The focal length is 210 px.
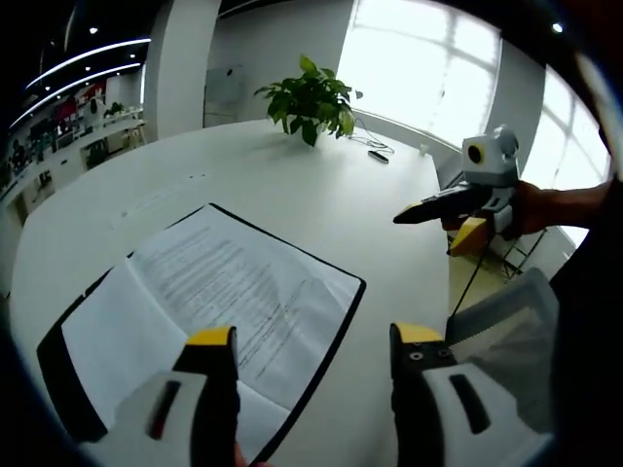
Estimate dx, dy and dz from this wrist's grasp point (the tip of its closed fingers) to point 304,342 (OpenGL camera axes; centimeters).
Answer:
(-1.4, -5.5, -7.6)

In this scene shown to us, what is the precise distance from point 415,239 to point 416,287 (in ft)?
0.444

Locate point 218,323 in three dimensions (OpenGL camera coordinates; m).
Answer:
(-0.102, -0.096, -0.187)

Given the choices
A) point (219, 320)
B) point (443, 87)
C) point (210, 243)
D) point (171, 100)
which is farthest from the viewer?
point (171, 100)

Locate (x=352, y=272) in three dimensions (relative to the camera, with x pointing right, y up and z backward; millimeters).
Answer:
(57, -58, -294)

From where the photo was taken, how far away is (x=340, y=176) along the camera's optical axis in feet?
1.908

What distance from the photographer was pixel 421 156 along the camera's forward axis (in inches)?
50.19

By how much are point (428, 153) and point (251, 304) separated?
2.304 metres

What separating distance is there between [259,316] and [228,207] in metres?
0.237

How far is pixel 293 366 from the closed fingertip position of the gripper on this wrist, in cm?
9.2

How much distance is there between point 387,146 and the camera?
3.889 feet

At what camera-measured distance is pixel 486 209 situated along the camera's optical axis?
0.511 feet

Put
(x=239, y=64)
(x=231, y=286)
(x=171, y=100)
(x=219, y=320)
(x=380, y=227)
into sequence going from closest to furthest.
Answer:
(x=219, y=320)
(x=231, y=286)
(x=380, y=227)
(x=171, y=100)
(x=239, y=64)

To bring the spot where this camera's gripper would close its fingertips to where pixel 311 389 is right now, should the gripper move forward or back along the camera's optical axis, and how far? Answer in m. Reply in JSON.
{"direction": "forward", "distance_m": 0.043}

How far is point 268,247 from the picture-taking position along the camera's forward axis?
0.292m

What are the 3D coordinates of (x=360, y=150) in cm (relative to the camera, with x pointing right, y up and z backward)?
(22.5, 39.9, -91.2)

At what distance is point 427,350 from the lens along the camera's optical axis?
0.230 ft

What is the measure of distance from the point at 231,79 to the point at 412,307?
3395 mm

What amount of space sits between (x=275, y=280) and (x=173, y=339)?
5.73 inches

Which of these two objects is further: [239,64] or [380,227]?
[239,64]

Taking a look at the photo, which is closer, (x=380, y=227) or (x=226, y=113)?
(x=380, y=227)

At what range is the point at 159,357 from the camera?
13.6cm

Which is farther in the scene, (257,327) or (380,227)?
(380,227)

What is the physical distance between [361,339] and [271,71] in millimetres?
2959

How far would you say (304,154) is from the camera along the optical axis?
695 mm

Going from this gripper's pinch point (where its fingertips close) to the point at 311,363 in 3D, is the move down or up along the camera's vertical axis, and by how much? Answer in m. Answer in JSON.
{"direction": "down", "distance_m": 0.071}

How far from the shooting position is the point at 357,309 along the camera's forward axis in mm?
245
